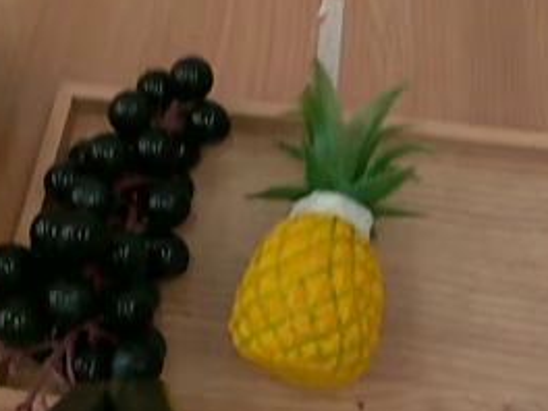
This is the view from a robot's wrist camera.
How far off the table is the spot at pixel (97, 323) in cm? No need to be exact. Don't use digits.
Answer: Four centimetres.
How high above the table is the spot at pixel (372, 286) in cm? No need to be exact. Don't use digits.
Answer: Six centimetres.
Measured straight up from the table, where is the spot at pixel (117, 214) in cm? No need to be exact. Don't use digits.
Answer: Four centimetres.
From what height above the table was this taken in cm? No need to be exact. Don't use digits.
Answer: Thirty-five centimetres.
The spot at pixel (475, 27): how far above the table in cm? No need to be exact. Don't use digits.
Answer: Zero centimetres.
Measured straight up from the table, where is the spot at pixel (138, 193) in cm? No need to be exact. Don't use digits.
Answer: Four centimetres.
